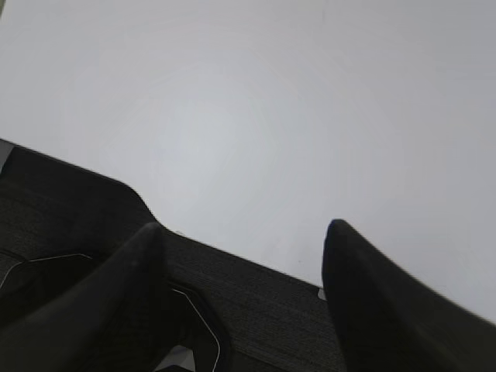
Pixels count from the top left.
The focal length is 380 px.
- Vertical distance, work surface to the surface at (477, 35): 0 cm.
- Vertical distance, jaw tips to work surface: 18 cm.
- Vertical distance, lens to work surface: 30 cm.
